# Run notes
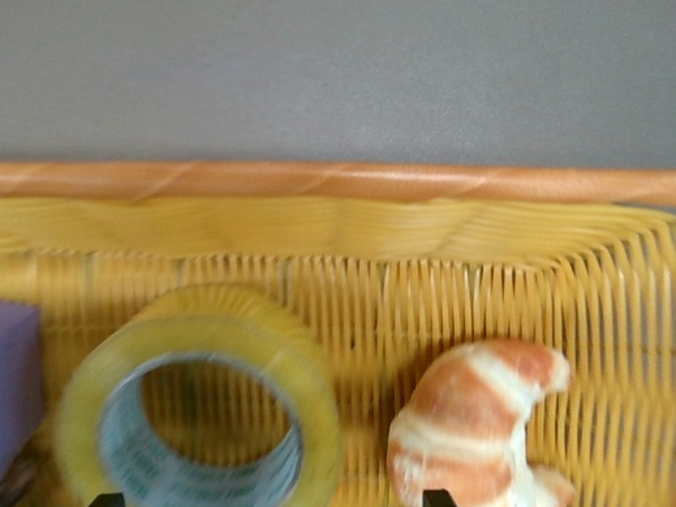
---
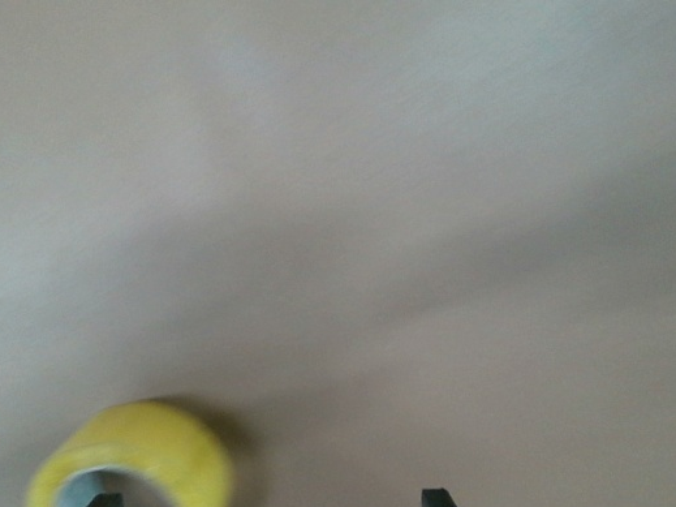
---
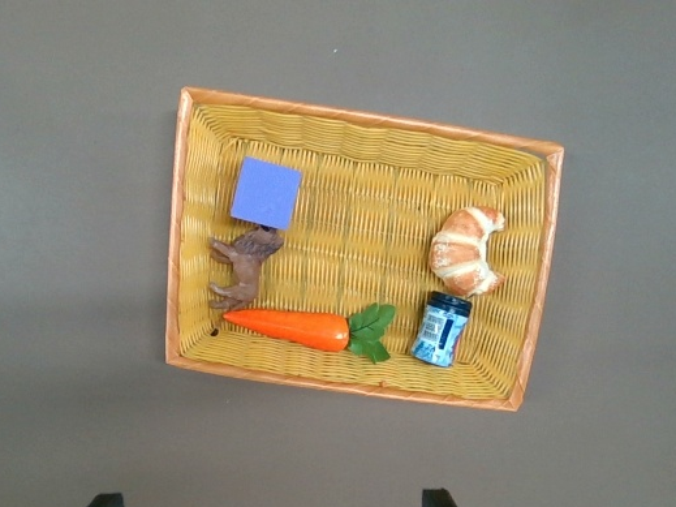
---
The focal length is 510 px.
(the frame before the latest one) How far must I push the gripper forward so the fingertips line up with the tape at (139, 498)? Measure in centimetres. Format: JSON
{"value_cm": 14.5}
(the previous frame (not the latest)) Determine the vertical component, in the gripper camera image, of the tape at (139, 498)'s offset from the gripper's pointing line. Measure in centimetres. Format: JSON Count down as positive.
{"down_cm": 7.3}
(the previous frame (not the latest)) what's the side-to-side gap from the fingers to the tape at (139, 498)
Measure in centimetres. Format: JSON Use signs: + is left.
{"left_cm": 9.5}
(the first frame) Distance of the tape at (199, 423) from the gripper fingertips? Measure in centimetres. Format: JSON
{"value_cm": 9.5}
